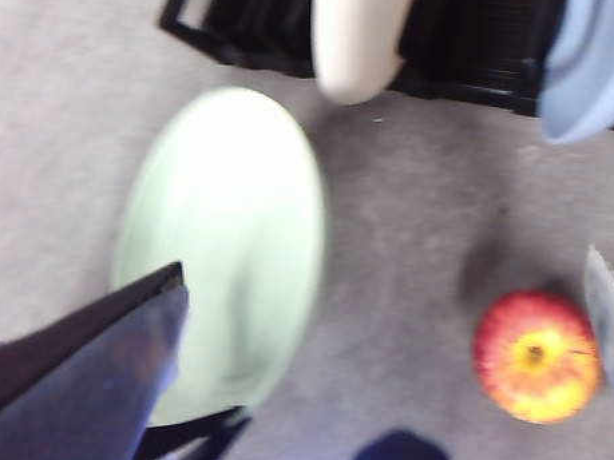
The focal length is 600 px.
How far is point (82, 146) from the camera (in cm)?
63.1
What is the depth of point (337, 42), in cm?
32.2
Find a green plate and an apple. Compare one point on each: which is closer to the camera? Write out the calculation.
Green plate: pixel (228, 197), depth ≈ 40.3 cm
Apple: pixel (537, 365), depth ≈ 32.2 cm
Depths: 32.2 < 40.3
Closer: apple
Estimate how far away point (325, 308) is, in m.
0.451
